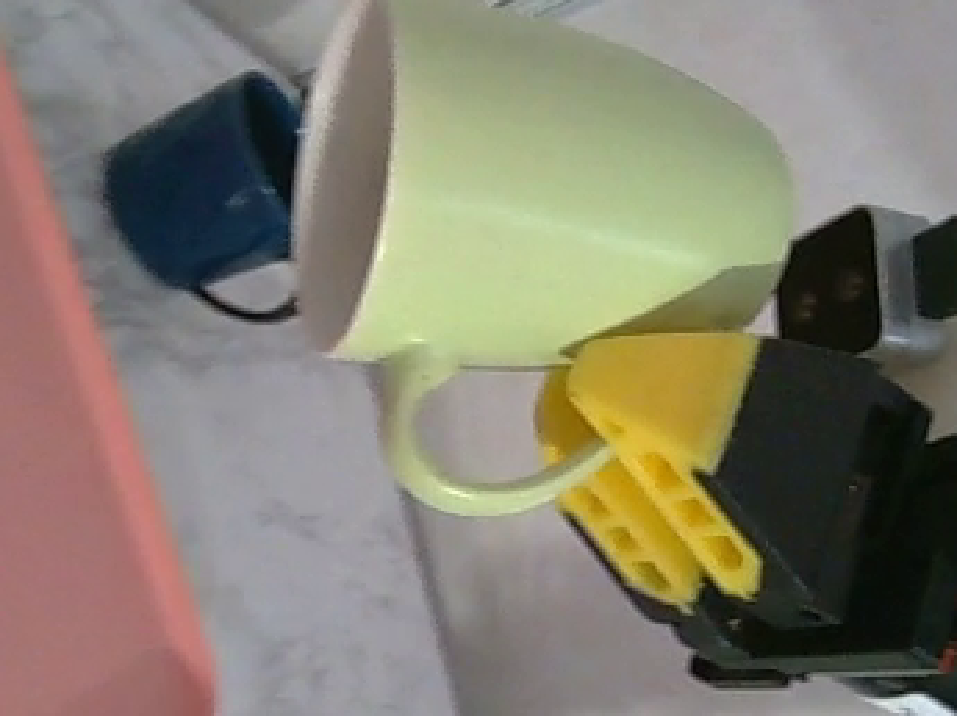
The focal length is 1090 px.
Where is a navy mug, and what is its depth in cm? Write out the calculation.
Pixel: (198, 187)
Opposite edges: (179, 109), (257, 266)
Span in the image = sqrt((257 - 179)^2 + (266 - 109)^2) = 175 px
True span: about 8.2 cm
Depth = focal length * true span / span in the image = 1090 * 8.2 / 175 = 51.1 cm
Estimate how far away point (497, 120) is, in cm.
21.5
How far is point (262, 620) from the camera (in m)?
0.546
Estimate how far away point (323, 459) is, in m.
0.668
